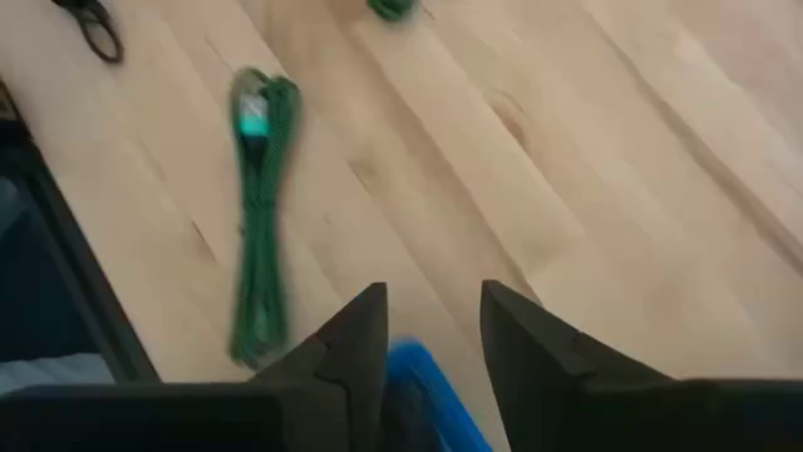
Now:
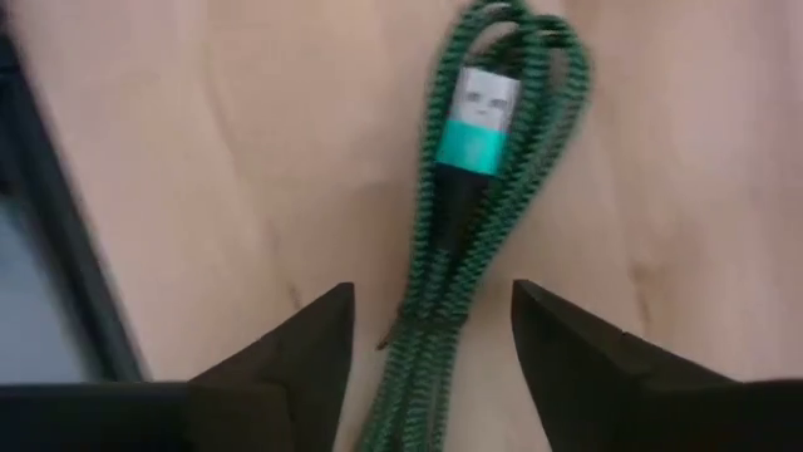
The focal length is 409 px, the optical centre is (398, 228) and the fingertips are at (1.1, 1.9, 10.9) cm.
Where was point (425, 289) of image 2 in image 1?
[250, 188]
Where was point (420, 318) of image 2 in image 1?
[254, 203]
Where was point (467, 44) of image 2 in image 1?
[242, 88]
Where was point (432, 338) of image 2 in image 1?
[261, 212]
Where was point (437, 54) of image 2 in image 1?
[230, 92]
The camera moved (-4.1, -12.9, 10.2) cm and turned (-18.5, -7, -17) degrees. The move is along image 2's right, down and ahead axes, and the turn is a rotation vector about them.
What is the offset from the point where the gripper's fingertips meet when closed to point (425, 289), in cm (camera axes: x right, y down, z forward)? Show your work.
Same point in image 1: (250, 188)
Lens distortion: small
Without the rotation = (250, 188) rotated by (18.5, 7, 17) degrees = (331, 12)
Parallax in y = 12 - 289 = -277 px
Pixels from centre = 12 - 228 = -216 px
Depth = (focal length * move down - pixels from centre * move ahead) / parallax = (409 * (-12.9) - (-216) * 10.2) / (-277) = (-5276.1 - (-2203.2)) / (-277) = -3072.9 / (-277) = 11.1 cm
Right of the camera = (x - centre x) * depth / focal length = (425 - 398) * 11.1 / 409 = 0.7 cm
Down from the camera = (y - centre y) * depth / focal length = (289 - 228) * 11.1 / 409 = 1.7 cm
From the fingertips = (right, down, depth) - fingertips = (0.7, 1.7, 11.1) - (1.1, 1.9, 10.9) = (-0.4, -0.2, 0.2) cm
Between the fingers? yes
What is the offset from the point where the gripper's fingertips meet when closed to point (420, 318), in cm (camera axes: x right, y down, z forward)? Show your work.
Same point in image 1: (254, 203)
Lens distortion: small
Without the rotation = (254, 203) rotated by (18.5, 7, 17) degrees = (332, 30)
Parallax in y = 30 - 318 = -288 px
Pixels from centre = 30 - 228 = -198 px
Depth = (focal length * move down - pixels from centre * move ahead) / parallax = (409 * (-12.9) - (-198) * 10.2) / (-288) = (-5276.1 - (-2019.6)) / (-288) = -3256.5 / (-288) = 11.3 cm
Right of the camera = (x - centre x) * depth / focal length = (420 - 398) * 11.3 / 409 = 0.6 cm
Down from the camera = (y - centre y) * depth / focal length = (318 - 228) * 11.3 / 409 = 2.5 cm
From the fingertips = (right, down, depth) - fingertips = (0.6, 2.5, 11.3) - (1.1, 1.9, 10.9) = (-0.5, 0.6, 0.4) cm
Between the fingers? yes
